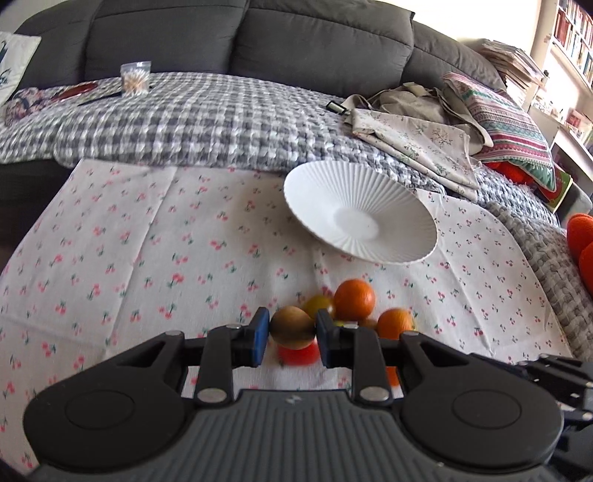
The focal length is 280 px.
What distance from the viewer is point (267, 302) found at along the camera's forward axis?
260 mm

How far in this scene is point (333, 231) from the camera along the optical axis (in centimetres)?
34.7

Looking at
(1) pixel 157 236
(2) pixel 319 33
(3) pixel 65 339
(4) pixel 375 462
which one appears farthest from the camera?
(2) pixel 319 33

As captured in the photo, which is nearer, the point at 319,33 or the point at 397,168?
the point at 397,168

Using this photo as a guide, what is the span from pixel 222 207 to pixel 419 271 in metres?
0.27

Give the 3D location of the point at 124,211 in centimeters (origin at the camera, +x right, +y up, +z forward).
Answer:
(-21.8, 4.9, 30.9)

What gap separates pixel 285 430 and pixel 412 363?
45mm

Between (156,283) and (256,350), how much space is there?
19.0 cm

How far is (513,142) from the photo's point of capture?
527mm

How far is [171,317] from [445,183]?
528 mm

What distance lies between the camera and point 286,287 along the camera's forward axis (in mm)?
277

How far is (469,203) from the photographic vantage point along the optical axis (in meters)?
0.47

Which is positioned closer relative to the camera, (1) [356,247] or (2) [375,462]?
(2) [375,462]

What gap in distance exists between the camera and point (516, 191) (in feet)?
1.88

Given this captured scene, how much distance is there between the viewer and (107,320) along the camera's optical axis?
0.21 m

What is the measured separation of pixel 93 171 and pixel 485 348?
0.61 m

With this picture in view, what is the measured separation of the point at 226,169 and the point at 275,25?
67.1 cm

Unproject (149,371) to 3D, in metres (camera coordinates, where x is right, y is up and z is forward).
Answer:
(-0.040, -0.034, 0.064)

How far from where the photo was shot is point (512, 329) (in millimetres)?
282

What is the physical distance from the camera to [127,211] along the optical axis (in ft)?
1.01

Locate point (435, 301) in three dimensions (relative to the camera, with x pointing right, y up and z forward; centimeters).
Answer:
(17.4, -6.4, 30.1)

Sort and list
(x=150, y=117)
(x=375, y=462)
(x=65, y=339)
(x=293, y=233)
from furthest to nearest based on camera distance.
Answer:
(x=150, y=117), (x=293, y=233), (x=65, y=339), (x=375, y=462)
